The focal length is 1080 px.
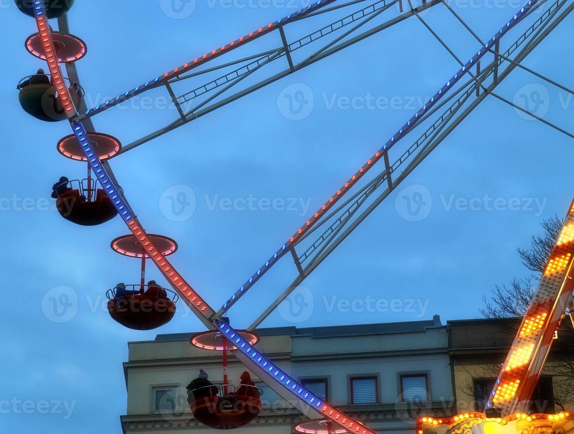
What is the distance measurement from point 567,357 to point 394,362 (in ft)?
18.0

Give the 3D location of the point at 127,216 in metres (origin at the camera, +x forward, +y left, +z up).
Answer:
(17.34, 2.56, 0.01)

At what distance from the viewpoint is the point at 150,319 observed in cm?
1783

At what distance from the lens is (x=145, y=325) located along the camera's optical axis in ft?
59.0

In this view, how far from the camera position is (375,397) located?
3291cm

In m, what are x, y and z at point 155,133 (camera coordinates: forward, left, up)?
(18.16, 2.21, 1.40)

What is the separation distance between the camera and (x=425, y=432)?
46.4 feet

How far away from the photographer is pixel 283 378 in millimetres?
15742

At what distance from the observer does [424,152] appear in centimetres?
1819

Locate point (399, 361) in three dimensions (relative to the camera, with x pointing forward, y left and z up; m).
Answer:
(32.94, -3.41, -4.41)

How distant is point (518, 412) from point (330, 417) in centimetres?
275

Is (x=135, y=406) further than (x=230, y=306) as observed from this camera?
Yes

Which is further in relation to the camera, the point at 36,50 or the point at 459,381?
the point at 459,381

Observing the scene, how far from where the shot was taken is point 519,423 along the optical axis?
13875mm

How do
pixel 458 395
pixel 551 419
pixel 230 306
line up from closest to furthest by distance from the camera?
pixel 551 419
pixel 230 306
pixel 458 395

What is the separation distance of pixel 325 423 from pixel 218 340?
220 cm

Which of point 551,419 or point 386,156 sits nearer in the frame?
point 551,419

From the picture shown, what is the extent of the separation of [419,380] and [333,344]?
290 centimetres

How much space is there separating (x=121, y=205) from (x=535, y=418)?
7.28 meters

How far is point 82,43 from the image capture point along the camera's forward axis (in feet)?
62.9

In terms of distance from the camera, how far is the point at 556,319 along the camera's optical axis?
48.1 feet

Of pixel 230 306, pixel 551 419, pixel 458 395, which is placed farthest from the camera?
pixel 458 395

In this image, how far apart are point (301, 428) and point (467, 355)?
1523 cm
